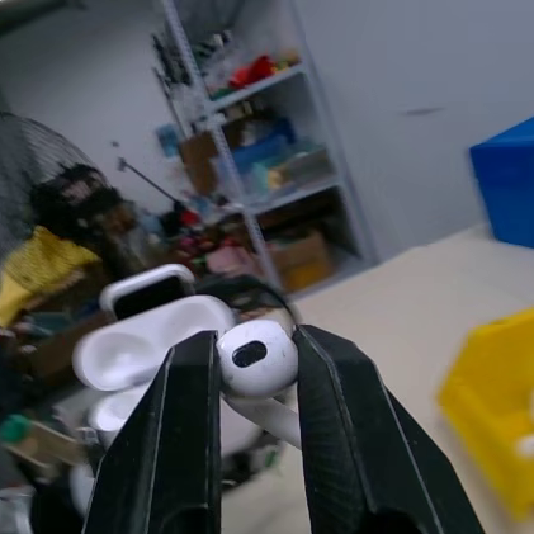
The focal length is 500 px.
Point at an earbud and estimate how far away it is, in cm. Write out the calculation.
Pixel: (256, 351)
Edge pixels: (252, 321), (265, 397)
Apparent span = √((265 − 252)² + (397 − 321)²) = 77 px
Actual span ≈ 1.6 cm
Depth = focal length × actual span ÷ apparent span = 500 × 1.6 ÷ 77 = 10.4 cm
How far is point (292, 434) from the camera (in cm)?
11.1
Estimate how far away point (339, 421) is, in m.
0.068
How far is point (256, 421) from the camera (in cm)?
10.9
